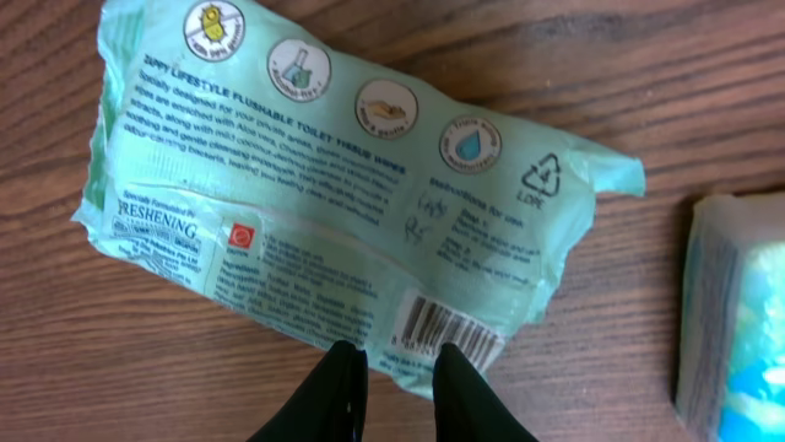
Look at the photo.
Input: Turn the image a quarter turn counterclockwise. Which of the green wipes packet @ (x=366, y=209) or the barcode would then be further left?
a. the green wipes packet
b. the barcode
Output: a. the green wipes packet
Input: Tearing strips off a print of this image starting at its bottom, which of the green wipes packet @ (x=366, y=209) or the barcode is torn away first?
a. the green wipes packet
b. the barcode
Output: b. the barcode
